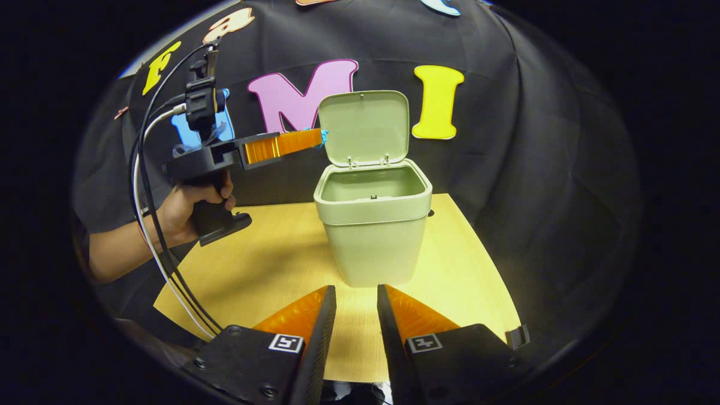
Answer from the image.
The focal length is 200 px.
Query: Estimate, in the real 3D scene, the distance from the worktop at (258,267) to the spot at (357,166). I need it in centimeters. Leave out the unit.
Result: 43.2
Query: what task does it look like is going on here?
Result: Opening or closing a bin lid
Query: i need the depth for the worktop at (258,267)
I need it in centimeters. Leave out the unit.
Result: 49.5
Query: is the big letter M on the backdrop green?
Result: No, the big letter M is pink-purple.
Query: How far off is the spot at (459,303) from whoever took this picture? I need it in centimeters. Leave out the unit.
Result: 33.5
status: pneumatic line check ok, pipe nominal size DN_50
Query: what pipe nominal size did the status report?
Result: The status reported a pipe nominal size of DN_50.
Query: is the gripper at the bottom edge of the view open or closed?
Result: Open
